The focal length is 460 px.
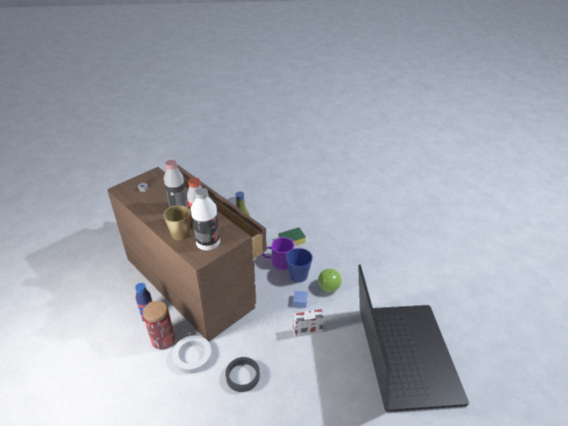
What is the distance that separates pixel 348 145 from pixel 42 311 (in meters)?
1.468

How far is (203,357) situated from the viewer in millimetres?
1303

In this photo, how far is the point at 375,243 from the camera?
1.700 metres

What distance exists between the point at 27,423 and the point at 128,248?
1.891ft

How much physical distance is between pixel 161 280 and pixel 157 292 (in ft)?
0.318

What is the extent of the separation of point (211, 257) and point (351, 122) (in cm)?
143.3

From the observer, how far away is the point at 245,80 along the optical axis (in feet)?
9.160

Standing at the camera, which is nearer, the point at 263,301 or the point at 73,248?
the point at 263,301

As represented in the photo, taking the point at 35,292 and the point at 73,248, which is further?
the point at 73,248

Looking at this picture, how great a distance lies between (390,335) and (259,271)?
0.486 meters

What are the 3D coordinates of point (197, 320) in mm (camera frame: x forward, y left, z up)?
(1353, 253, -316)

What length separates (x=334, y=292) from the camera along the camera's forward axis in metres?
1.519

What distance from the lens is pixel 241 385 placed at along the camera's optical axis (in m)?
1.237

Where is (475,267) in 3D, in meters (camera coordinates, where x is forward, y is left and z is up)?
(1.610, -0.671, -0.191)

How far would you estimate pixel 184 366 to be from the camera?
4.196 feet

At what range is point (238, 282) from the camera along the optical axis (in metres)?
1.329

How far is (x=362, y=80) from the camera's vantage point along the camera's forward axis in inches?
110.56

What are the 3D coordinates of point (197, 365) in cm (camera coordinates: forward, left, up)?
(128.3, 24.0, -42.3)

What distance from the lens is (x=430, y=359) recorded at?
4.311 feet

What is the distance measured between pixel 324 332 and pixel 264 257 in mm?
370
